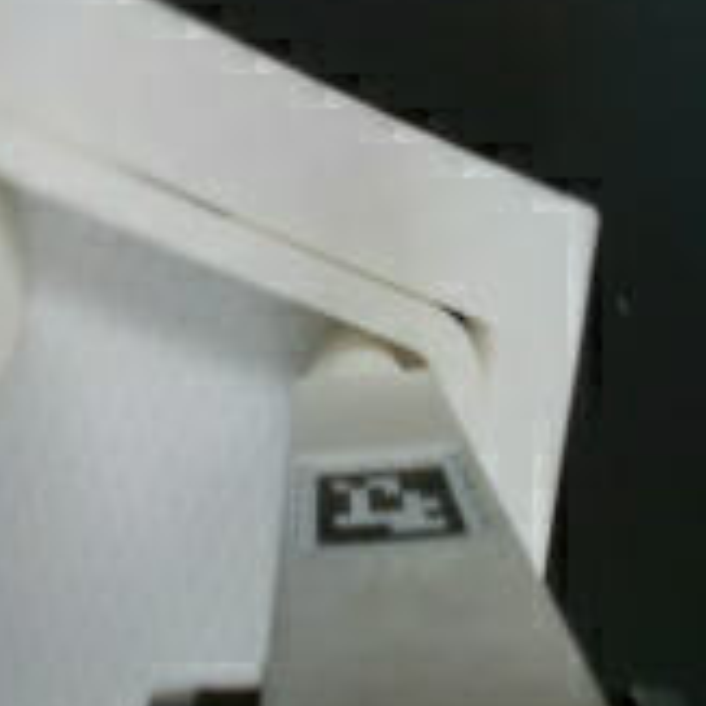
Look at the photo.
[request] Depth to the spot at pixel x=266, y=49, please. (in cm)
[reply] Roughly 18 cm.
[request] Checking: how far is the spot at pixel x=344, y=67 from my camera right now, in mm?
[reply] The spot at pixel x=344, y=67 sits about 181 mm away.
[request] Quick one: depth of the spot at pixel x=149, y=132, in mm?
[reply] 152 mm.
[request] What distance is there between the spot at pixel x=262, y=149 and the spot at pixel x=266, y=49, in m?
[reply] I get 0.03 m.
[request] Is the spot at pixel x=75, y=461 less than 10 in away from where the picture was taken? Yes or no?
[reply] Yes
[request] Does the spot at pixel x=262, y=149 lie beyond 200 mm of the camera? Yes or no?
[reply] No
